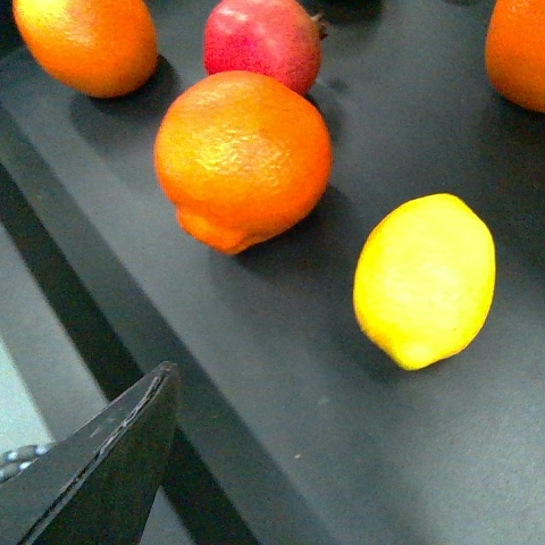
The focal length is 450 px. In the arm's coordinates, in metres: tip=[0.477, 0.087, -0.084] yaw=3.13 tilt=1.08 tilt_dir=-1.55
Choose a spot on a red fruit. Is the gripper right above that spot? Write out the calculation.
Red fruit: pixel (262, 40)
Where the gripper would land: (352, 475)
Gap right in the image: about -0.051 m
Gap up in the image: about 0.247 m
Image right, in the arm's axes = (cos(yaw), sin(yaw)) = (cos(3.13), sin(3.13)) = (-1.000, 0.012)
Image up, in the arm's axes = (-sin(yaw), cos(yaw)) = (-0.012, -1.000)
Move = gap right * image right + gap up * image up = -0.051 * (-1.000, 0.012) + 0.247 * (-0.012, -1.000) = (0.048, -0.248) m
New position = tip + move = (0.477, 0.087) + (0.048, -0.248) = (0.525, -0.161) m
Distance to move = sqrt(0.048^2 + (-0.248)^2) = 0.253 m
Lined up (within 0.02 m)? 0.253 >= 0.02, so no
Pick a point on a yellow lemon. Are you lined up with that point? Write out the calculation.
Yellow lemon: pixel (426, 283)
Where the gripper would land: (352, 475)
Gap right in the image: about 0.032 m
Gap up in the image: about 0.066 m
Image right, in the arm's axes = (cos(yaw), sin(yaw)) = (cos(3.13), sin(3.13)) = (-1.000, 0.012)
Image up, in the arm's axes = (-sin(yaw), cos(yaw)) = (-0.012, -1.000)
Move = gap right * image right + gap up * image up = 0.032 * (-1.000, 0.012) + 0.066 * (-0.012, -1.000) = (-0.033, -0.066) m
New position = tip + move = (0.477, 0.087) + (-0.033, -0.066) = (0.444, 0.021) m
Distance to move = sqrt((-0.033)^2 + (-0.066)^2) = 0.074 m
Lined up (within 0.02 m)? 0.074 >= 0.02, so no
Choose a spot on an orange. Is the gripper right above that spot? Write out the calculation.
Orange: pixel (244, 159)
Where the gripper would land: (352, 475)
Gap right in the image: about -0.048 m
Gap up in the image: about 0.128 m
Image right, in the arm's axes = (cos(yaw), sin(yaw)) = (cos(3.13), sin(3.13)) = (-1.000, 0.012)
Image up, in the arm's axes = (-sin(yaw), cos(yaw)) = (-0.012, -1.000)
Move = gap right * image right + gap up * image up = -0.048 * (-1.000, 0.012) + 0.128 * (-0.012, -1.000) = (0.046, -0.129) m
New position = tip + move = (0.477, 0.087) + (0.046, -0.129) = (0.523, -0.042) m
Distance to move = sqrt(0.046^2 + (-0.129)^2) = 0.137 m
Lined up (within 0.02 m)? 0.137 >= 0.02, so no
